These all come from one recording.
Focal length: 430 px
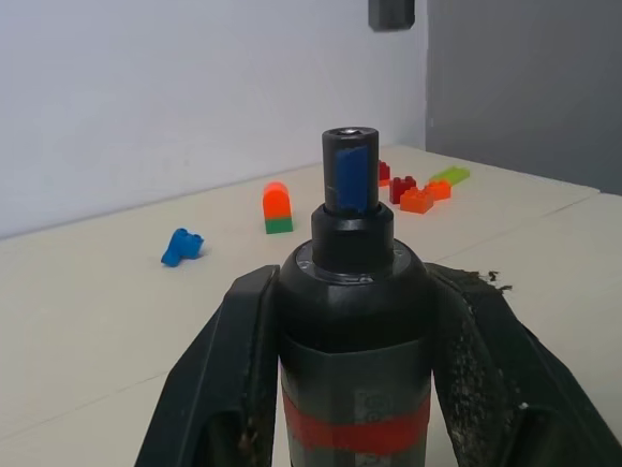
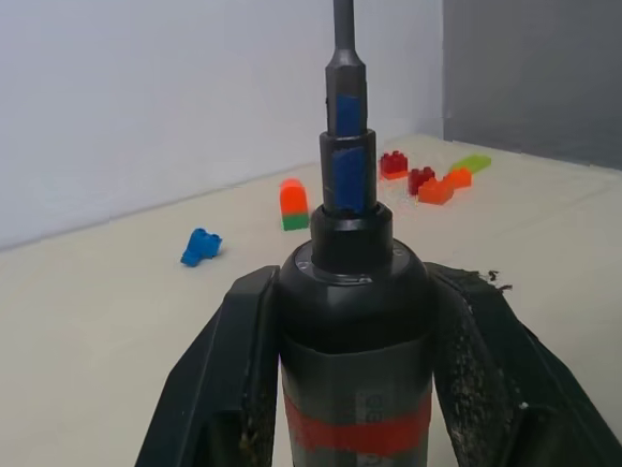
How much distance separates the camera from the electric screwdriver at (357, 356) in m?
0.077 metres
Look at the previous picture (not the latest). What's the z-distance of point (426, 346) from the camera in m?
0.082 metres
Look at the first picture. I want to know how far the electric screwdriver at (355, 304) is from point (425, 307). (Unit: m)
0.014 metres
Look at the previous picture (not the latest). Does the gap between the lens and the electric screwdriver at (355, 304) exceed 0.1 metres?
no
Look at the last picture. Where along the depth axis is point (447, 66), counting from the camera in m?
0.800 metres
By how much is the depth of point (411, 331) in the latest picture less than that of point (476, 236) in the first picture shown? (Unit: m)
0.365 metres
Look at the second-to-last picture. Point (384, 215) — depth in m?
0.080 metres
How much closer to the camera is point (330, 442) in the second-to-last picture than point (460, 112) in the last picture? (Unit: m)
0.726 metres
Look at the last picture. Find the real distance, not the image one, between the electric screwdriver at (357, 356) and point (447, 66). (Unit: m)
0.838 metres
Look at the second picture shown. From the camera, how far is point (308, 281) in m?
0.081 metres
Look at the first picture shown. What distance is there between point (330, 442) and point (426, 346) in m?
0.028 metres
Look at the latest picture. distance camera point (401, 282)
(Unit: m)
0.080 metres
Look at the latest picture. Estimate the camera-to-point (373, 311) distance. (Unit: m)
0.077 metres
